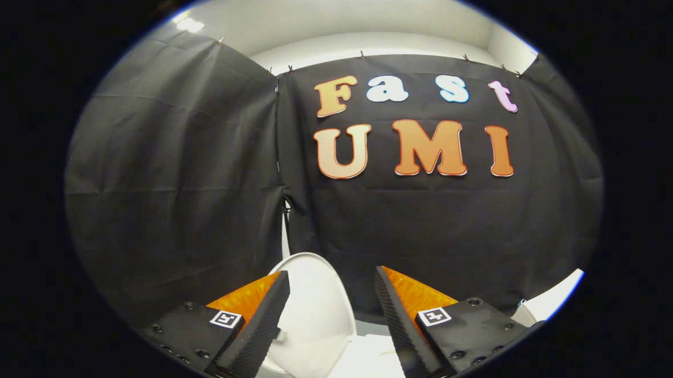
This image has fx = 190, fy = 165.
I need to know which of point (431, 118) and point (333, 235) is farther from the camera.
=> Point (333, 235)
Depth to point (297, 242), please. Use millimeters.
=> Roughly 1241 millimeters
If I'm looking through this camera, how far away is point (394, 192)? Use millimeters.
=> Roughly 948 millimeters
How far is point (274, 222) from where the picture was taken? Use millimeters.
=> Roughly 1114 millimeters
Distance of point (394, 192) relative to point (274, 222)? Use millimeters.
=> Roughly 744 millimeters
what is distance of point (232, 83) to the camera
Use millimeters.
=> Roughly 780 millimeters
How far back from the lens is point (353, 291)? Use millimeters.
=> Roughly 1094 millimeters
